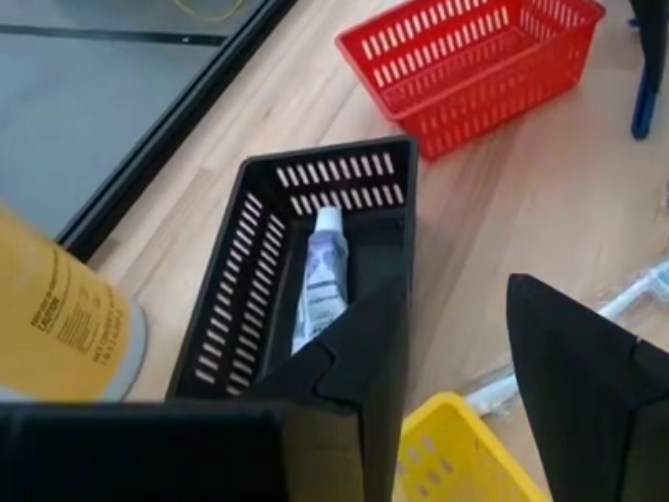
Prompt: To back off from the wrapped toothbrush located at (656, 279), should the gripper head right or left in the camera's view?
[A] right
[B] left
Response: B

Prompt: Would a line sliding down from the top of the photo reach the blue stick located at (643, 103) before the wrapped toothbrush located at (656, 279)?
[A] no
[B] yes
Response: B

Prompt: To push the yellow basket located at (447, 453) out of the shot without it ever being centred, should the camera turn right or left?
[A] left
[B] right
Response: A

